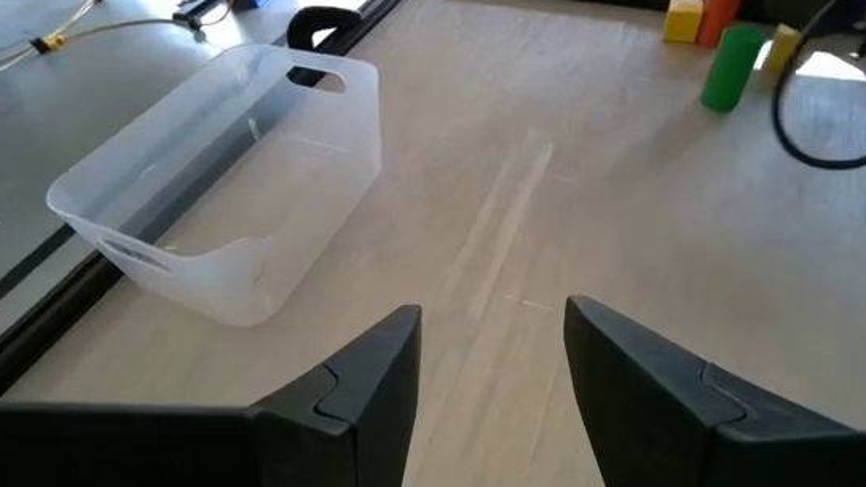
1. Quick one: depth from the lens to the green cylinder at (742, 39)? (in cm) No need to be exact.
The depth is 40 cm.
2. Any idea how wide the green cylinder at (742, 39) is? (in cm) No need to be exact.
Somewhere near 3 cm.
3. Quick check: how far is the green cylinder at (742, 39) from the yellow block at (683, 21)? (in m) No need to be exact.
It comes to 0.11 m.
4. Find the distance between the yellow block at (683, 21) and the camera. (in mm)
Looks like 497 mm.
